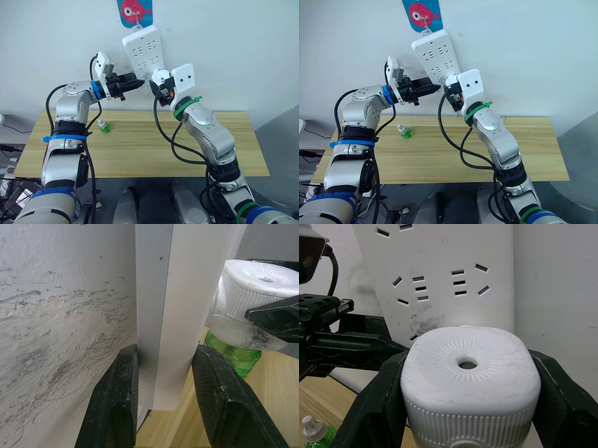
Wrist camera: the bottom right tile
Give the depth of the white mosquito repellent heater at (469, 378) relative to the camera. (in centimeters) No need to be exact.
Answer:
7 centimeters
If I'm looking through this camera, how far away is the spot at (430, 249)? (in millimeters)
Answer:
92 millimeters
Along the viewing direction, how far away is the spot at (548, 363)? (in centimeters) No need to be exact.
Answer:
7 centimeters
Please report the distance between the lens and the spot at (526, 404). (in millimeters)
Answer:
61 millimeters
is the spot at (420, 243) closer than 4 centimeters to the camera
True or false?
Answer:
False
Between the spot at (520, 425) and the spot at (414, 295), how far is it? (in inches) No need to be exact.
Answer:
3 inches
